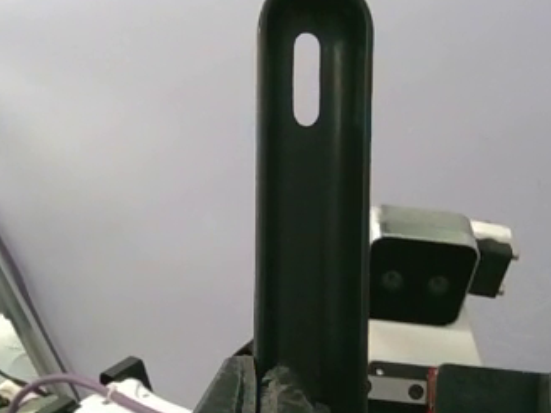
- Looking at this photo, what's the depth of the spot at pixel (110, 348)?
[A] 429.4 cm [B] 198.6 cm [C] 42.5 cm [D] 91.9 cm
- D
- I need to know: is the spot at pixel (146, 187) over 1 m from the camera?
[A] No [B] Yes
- A
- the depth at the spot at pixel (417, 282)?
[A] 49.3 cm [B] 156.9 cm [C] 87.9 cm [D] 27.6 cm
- D
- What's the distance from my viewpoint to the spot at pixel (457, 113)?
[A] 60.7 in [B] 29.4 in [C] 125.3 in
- B
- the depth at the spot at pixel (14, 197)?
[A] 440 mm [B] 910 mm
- B
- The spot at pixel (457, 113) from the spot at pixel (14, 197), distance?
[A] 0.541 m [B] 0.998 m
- A
